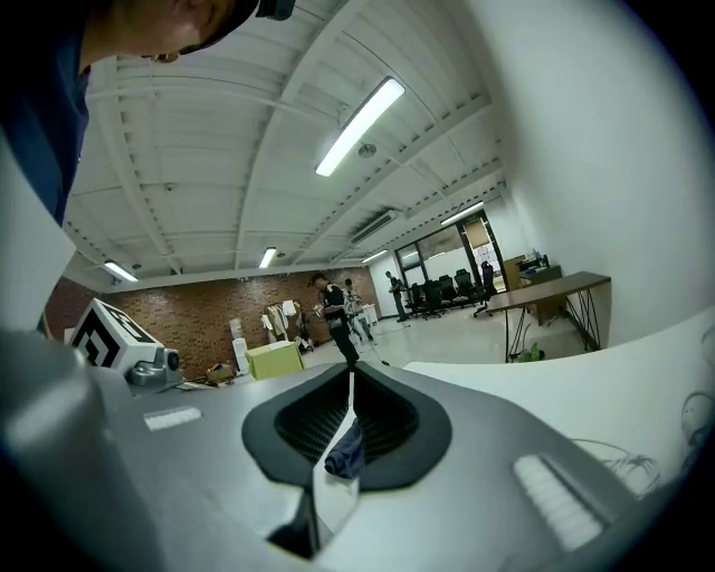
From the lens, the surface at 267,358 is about 1.81 m away.
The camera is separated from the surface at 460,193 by 3.53 m.
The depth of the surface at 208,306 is 3.41 m.
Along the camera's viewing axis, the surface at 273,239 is 3.61 m out.
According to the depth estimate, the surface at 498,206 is 3.43 m from the camera.
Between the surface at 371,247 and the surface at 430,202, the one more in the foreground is the surface at 430,202.
